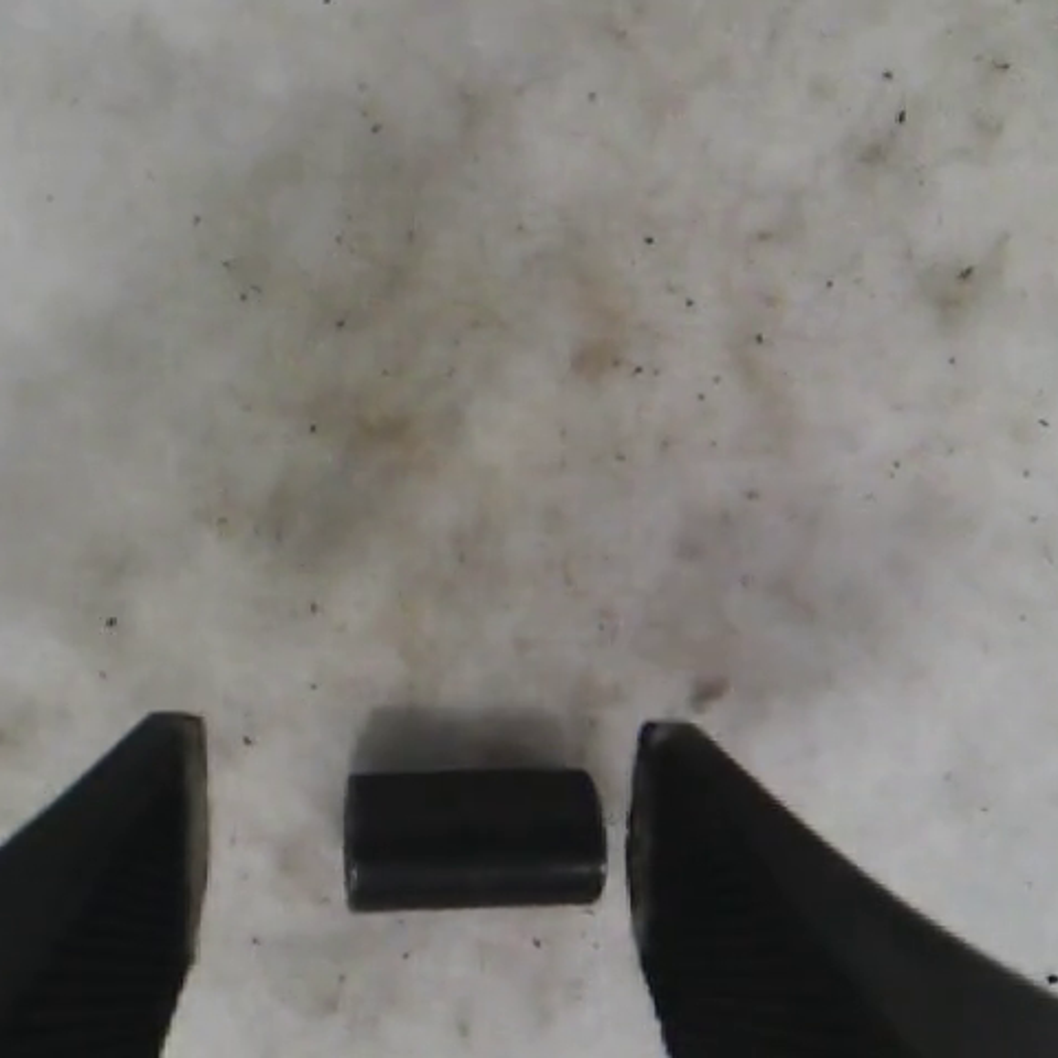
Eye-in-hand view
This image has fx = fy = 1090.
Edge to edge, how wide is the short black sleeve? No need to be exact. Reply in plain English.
Measured across, the short black sleeve comes to 2 cm.

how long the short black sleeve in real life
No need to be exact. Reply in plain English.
The longest side of the short black sleeve is approximately 3 cm.

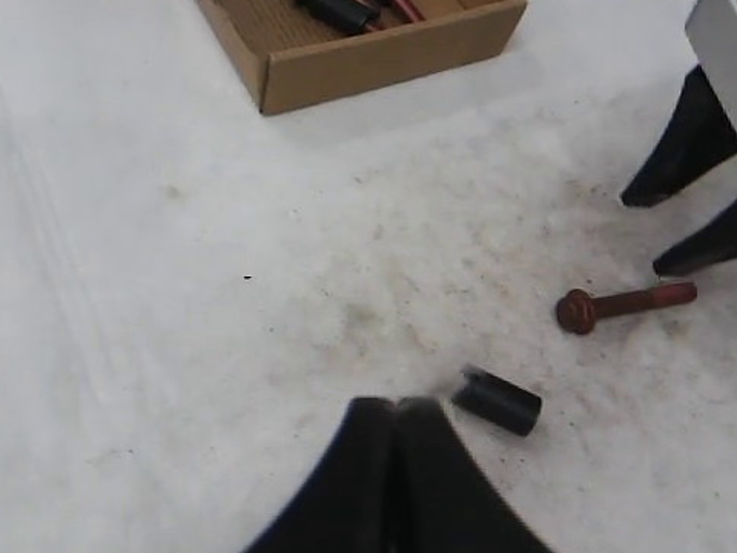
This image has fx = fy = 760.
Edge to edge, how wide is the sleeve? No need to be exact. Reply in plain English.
Measured across, the sleeve comes to 2 cm.

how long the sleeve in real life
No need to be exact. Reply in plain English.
The longest side of the sleeve is approximately 3 cm.

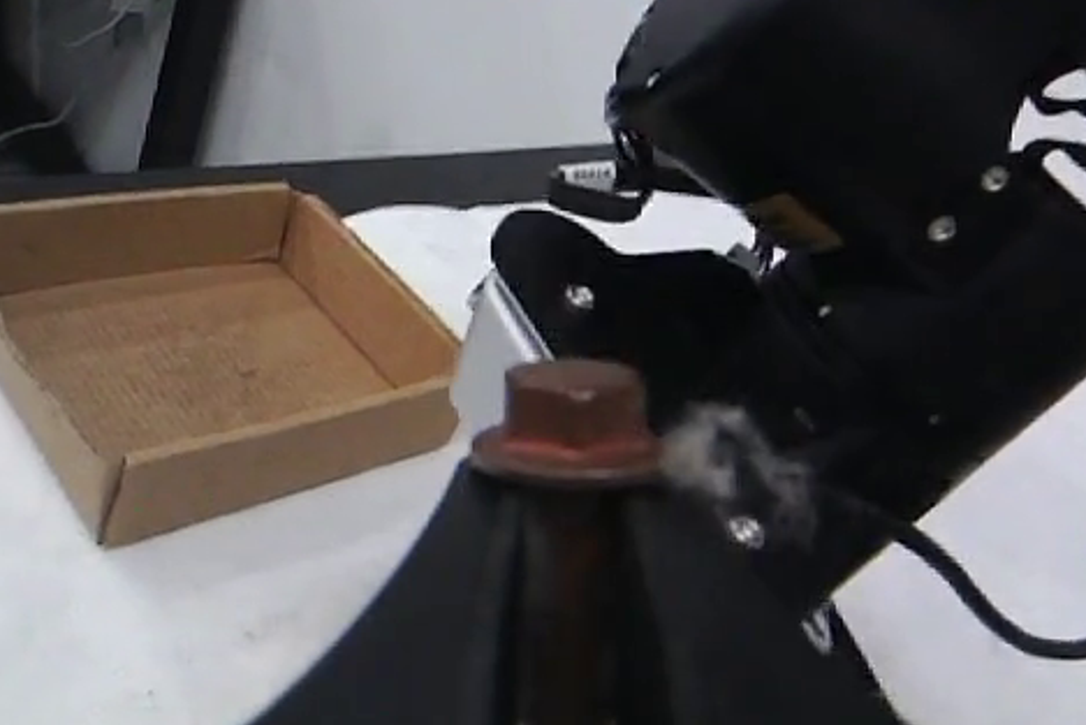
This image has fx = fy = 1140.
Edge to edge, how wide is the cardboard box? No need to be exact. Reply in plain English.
Measured across, the cardboard box comes to 17 cm.

